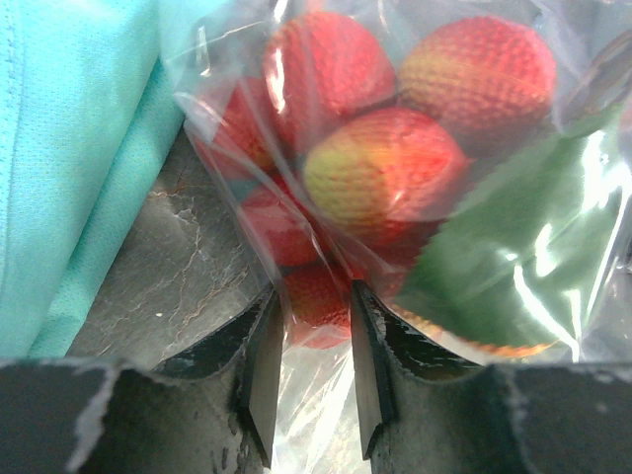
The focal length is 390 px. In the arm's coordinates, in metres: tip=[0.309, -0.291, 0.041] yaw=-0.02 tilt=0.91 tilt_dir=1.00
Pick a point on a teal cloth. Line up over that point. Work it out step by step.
Teal cloth: pixel (91, 122)
Where the gripper would land: (316, 285)
Offset right in the image ≈ -0.070 m
Offset up in the image ≈ 0.057 m
Image right, in the arm's axes = (cos(yaw), sin(yaw)) = (cos(-0.02), sin(-0.02)) = (1.000, -0.020)
Image up, in the arm's axes = (-sin(yaw), cos(yaw)) = (0.020, 1.000)
Move = offset right × image right + offset up × image up = -0.070 × (1.000, -0.020) + 0.057 × (0.020, 1.000) = (-0.069, 0.058) m
Goal = tip + move = (0.309, -0.291) + (-0.069, 0.058) = (0.240, -0.233) m
Length of the move = √((-0.069)² + 0.058²) = 0.090 m
Lined up already (within 0.02 m)? 0.090 ≥ 0.02, so no
